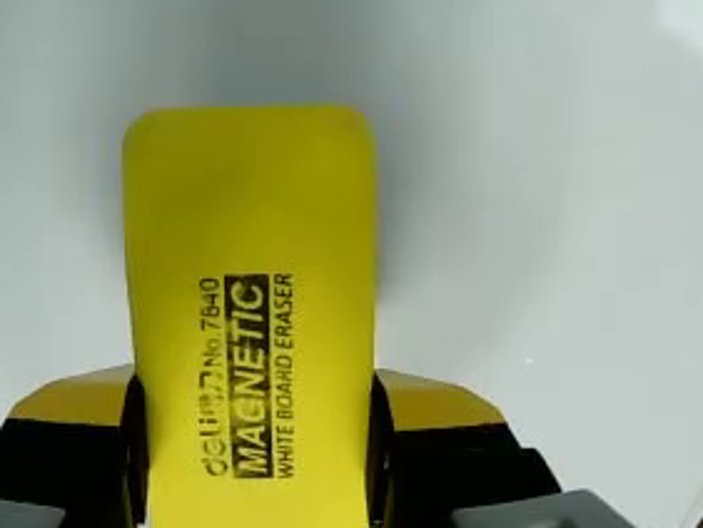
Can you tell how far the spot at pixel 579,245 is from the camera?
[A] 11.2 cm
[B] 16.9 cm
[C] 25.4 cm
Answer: B
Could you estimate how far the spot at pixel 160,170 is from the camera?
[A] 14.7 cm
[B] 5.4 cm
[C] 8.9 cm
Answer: C
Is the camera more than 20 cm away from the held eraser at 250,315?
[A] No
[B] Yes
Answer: A
